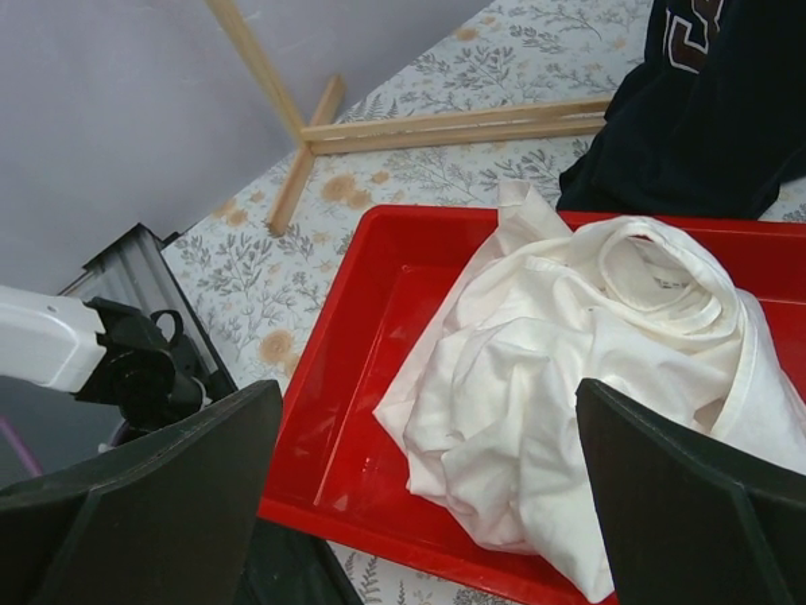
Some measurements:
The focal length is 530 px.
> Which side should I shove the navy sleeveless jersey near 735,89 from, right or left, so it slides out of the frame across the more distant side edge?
right
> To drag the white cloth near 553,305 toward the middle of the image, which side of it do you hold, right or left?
left
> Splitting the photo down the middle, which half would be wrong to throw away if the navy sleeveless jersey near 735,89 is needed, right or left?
right
